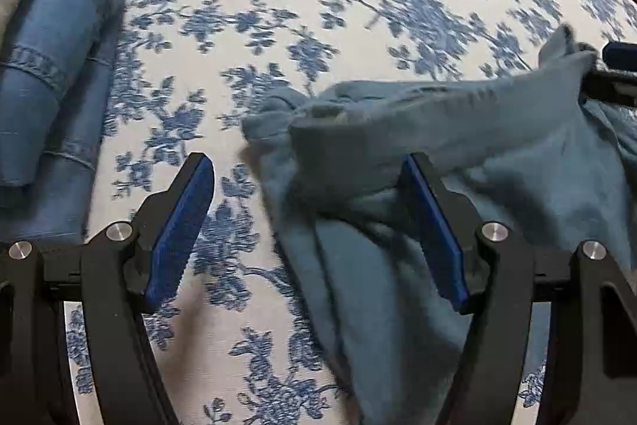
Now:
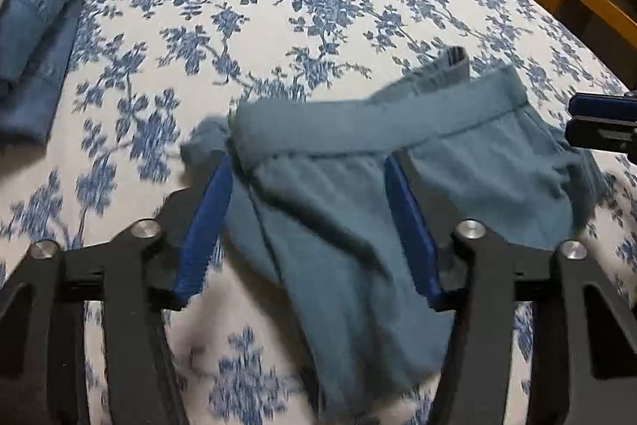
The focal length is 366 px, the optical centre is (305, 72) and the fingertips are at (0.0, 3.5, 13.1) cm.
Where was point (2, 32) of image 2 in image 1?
out of view
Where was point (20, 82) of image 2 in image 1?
[39, 173]
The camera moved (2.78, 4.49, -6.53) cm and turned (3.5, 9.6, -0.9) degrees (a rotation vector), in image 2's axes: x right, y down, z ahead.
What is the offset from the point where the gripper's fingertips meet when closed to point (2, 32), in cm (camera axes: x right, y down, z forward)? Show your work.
Match in image 1: out of view, so can't triangulate
Depth by eye ≈ 14.4 cm
Right of the camera ≈ -16.1 cm
Down from the camera ≈ -2.1 cm
Offset = (right, down, depth) − fingertips = (-16.1, -2.1, 14.4) − (0.0, 3.5, 13.1) = (-16.1, -5.6, 1.3) cm
Is that point where the fingertips would close? no
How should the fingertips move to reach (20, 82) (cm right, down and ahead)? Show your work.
Match in image 1: (39, 173)
Lens distortion: too large to triangulate
Depth by eye ≈ 16.8 cm
Right of the camera ≈ -16.8 cm
Down from the camera ≈ 0.6 cm
Offset = (right, down, depth) − fingertips = (-16.8, 0.6, 16.8) − (0.0, 3.5, 13.1) = (-16.8, -2.9, 3.7) cm
Is that point where the fingertips would close? no
